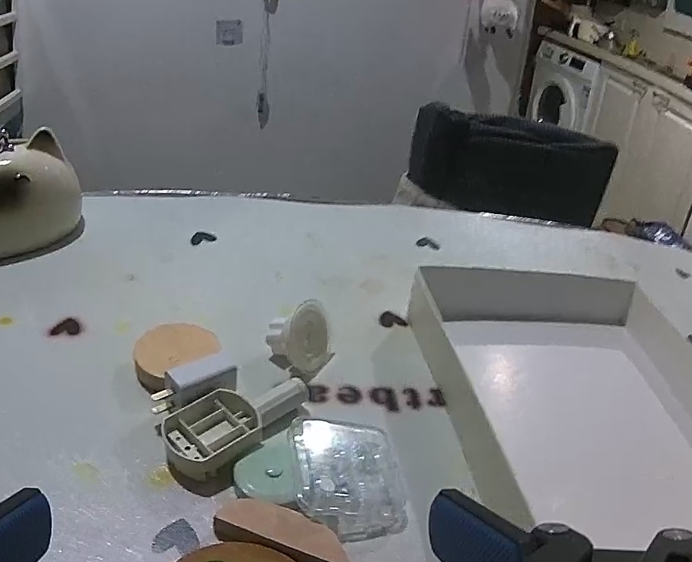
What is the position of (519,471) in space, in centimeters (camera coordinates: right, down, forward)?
(12.8, 13.0, 38.3)

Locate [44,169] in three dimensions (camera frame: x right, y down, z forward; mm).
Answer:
(-298, -122, 518)

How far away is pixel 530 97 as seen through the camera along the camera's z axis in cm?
311.7

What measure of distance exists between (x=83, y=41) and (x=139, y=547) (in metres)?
1.131

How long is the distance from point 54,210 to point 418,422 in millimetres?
412

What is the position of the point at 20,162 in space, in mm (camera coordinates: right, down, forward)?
(-316, -129, 498)

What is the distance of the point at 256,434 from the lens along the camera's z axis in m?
0.351

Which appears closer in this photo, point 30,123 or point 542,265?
point 542,265

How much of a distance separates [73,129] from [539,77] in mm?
2663

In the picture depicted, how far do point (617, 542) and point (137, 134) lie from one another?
119.8 cm

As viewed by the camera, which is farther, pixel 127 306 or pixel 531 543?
pixel 127 306

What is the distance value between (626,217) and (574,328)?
6.911ft

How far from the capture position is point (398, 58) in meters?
1.204

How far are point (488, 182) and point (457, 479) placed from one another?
2.042 feet

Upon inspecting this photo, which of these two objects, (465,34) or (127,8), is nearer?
(127,8)

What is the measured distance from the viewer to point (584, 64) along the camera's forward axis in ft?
8.588

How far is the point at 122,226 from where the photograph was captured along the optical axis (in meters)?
0.598

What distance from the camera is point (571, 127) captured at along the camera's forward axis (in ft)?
8.994

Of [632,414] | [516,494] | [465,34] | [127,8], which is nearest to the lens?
[516,494]

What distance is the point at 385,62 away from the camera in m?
1.206

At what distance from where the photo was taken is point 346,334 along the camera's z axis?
493 mm

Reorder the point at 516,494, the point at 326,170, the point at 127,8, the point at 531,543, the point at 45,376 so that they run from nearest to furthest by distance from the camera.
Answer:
1. the point at 531,543
2. the point at 516,494
3. the point at 45,376
4. the point at 127,8
5. the point at 326,170

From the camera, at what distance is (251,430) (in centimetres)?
34.9
